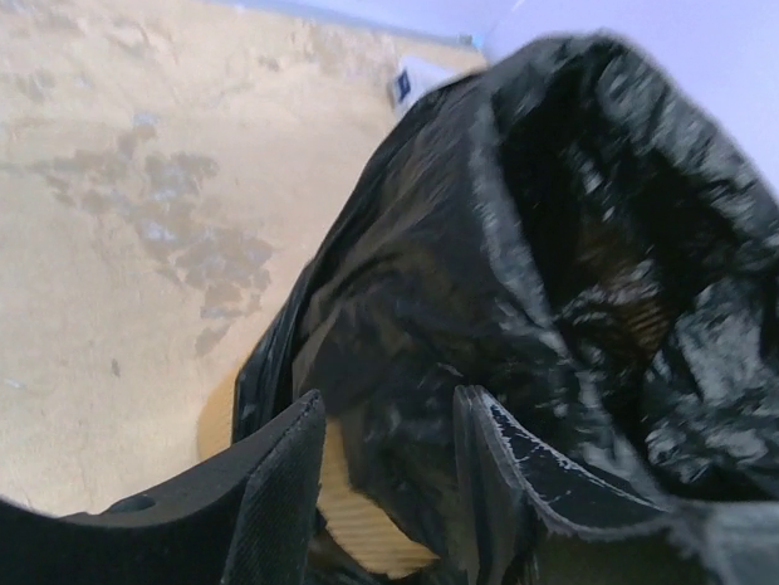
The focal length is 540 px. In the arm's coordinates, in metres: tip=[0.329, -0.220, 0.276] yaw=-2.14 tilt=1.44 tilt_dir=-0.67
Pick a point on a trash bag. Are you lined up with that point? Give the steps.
Trash bag: at (557, 264)
Spot straight below the gripper: (163, 532)
Error right in the picture ≈ 0.151 m
Error up in the picture ≈ 0.144 m
Picture right, in the arm's axes = (cos(yaw), sin(yaw)) = (cos(-2.14), sin(-2.14)) = (-0.539, -0.842)
Picture up, in the arm's axes = (-sin(yaw), cos(yaw)) = (0.842, -0.539)
Move = error right × picture right + error up × picture up = 0.151 × (-0.539, -0.842) + 0.144 × (0.842, -0.539) = (0.040, -0.205) m
New position = tip + move = (0.329, -0.220) + (0.040, -0.205) = (0.369, -0.425) m
Distance to move = √(0.040² + (-0.205)²) = 0.209 m
Lined up (within 0.02 m)? 0.209 ≥ 0.02, so no
